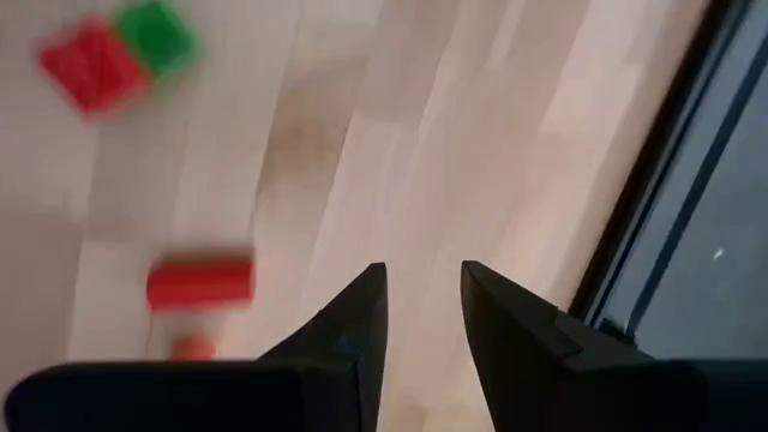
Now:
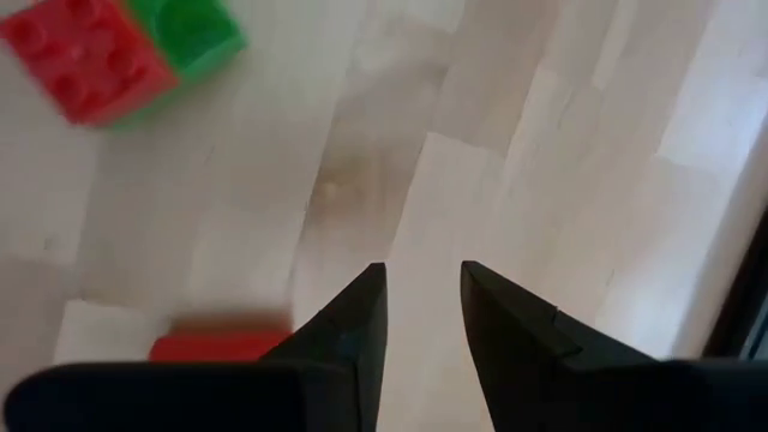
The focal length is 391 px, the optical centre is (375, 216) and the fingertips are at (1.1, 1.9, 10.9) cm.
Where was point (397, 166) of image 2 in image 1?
[330, 136]
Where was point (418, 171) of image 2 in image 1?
[347, 140]
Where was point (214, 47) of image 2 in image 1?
[178, 58]
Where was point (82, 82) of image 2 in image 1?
[93, 88]
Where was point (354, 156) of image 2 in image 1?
[296, 128]
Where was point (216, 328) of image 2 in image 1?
[196, 260]
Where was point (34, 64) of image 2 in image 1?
[61, 76]
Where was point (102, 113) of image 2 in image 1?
[107, 108]
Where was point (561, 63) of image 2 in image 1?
[461, 53]
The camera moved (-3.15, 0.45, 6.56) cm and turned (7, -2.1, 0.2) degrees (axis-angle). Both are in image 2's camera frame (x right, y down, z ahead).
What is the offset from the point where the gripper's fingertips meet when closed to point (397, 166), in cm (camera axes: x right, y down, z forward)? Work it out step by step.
In image 1: (330, 136)
Lens distortion: small
With the camera's turn undone = (330, 136) rotated by (-7, 2.1, -0.2) degrees = (345, 185)
Parallax in x = 345 - 397 = -52 px
Pixels from centre = 345 - 375 = -30 px
Depth = (focal length · move right - pixels from centre · move ahead) / parallax = (391 · (-3.15) - (-30) · 6.56) / (-52) = (-1231.65 - (-196.8)) / (-52) = -1034.85 / (-52) = 19.9 cm
Right of the camera = (x - centre x) · depth / focal length = (397 - 375) · 19.9 / 391 = 1.1 cm
Down from the camera = (y - centre y) · depth / focal length = (166 - 216) · 19.9 / 391 = -2.5 cm
From the fingertips = (right, down, depth) - fingertips = (1.1, -2.5, 19.9) - (1.1, 1.9, 10.9) = (0.0, -4.4, 9.0) cm
Between the fingers? no
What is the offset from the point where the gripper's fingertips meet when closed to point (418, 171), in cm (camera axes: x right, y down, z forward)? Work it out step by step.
In image 1: (347, 140)
Lens distortion: small
With the camera's turn undone = (347, 140) rotated by (-7, 2.1, -0.2) degrees = (362, 189)
Parallax in x = 362 - 418 = -56 px
Pixels from centre = 362 - 375 = -13 px
Depth = (focal length · move right - pixels from centre · move ahead) / parallax = (391 · (-3.15) - (-13) · 6.56) / (-56) = (-1231.65 - (-85.28)) / (-56) = -1146.37 / (-56) = 20.5 cm
Right of the camera = (x - centre x) · depth / focal length = (418 - 375) · 20.5 / 391 = 2.3 cm
Down from the camera = (y - centre y) · depth / focal length = (171 - 216) · 20.5 / 391 = -2.4 cm
From the fingertips = (right, down, depth) - fingertips = (2.3, -2.4, 20.5) - (1.1, 1.9, 10.9) = (1.2, -4.3, 9.6) cm
Between the fingers? no
